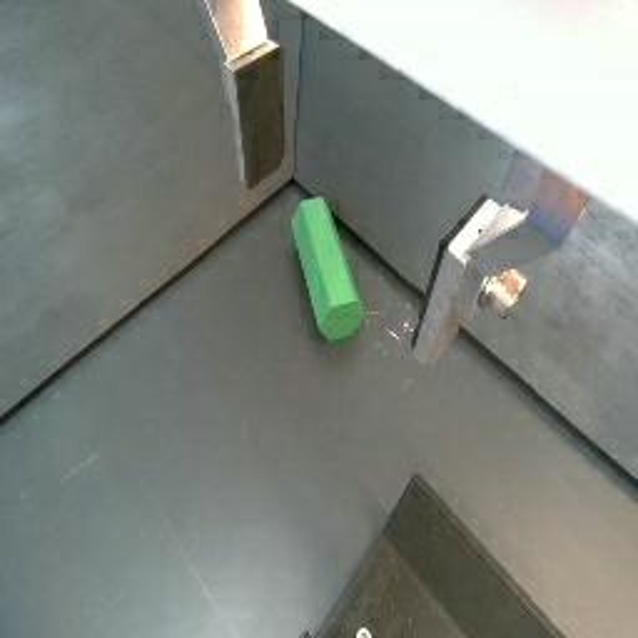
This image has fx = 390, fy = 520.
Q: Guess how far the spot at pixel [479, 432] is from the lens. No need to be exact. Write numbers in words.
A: Three hundred two millimetres
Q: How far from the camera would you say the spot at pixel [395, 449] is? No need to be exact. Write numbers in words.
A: Two hundred ninety-six millimetres
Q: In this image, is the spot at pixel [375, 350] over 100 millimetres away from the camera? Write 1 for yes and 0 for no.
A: 1
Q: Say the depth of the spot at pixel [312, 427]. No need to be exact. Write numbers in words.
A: Three hundred four millimetres
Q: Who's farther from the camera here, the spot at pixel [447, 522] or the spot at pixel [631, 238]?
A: The spot at pixel [631, 238]
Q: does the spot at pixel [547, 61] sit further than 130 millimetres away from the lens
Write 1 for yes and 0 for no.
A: 0
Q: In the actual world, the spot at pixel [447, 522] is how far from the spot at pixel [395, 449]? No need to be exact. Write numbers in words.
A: Sixty-five millimetres
